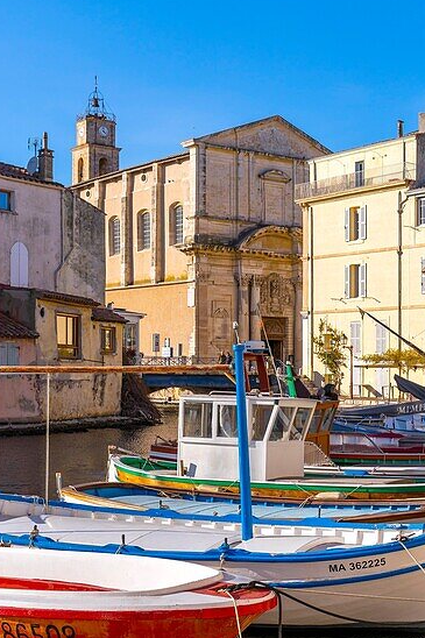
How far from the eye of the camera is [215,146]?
67.6 m

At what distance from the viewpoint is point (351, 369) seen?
172ft

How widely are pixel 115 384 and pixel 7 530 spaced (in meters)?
33.7

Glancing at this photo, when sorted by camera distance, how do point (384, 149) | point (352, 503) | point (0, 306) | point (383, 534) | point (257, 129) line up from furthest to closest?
point (257, 129)
point (384, 149)
point (0, 306)
point (352, 503)
point (383, 534)

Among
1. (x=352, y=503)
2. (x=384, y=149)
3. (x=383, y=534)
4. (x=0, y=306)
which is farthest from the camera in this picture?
(x=384, y=149)

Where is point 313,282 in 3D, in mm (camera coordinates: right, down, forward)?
(5440, -1971, 56416)

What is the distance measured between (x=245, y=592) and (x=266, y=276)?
60.8m

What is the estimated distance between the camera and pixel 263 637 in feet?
42.2

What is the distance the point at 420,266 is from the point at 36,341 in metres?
18.6

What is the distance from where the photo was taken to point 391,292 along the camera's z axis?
51508 mm

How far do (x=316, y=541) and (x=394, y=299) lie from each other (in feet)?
128

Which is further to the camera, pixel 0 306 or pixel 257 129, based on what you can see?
pixel 257 129

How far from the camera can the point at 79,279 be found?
51.2 metres

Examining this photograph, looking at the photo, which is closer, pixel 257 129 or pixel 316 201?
pixel 316 201

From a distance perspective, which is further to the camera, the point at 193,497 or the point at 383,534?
the point at 193,497

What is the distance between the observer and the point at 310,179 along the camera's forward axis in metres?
63.7

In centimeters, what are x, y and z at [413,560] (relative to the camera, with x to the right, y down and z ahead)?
(232, 277, 1215)

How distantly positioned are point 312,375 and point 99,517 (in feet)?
113

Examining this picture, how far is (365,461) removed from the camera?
891 inches

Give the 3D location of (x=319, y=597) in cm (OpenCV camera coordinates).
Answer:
(123, 318, 1215)

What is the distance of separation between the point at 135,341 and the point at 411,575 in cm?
5858

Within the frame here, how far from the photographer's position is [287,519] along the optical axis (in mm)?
14721

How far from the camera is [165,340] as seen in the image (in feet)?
227
